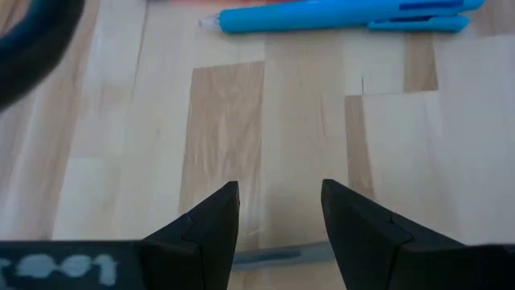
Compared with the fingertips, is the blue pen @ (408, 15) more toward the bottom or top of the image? Top
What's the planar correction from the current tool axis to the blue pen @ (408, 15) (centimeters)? Right: 6.3 cm / up: 7.3 cm
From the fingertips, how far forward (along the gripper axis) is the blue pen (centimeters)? Approximately 4.6 cm
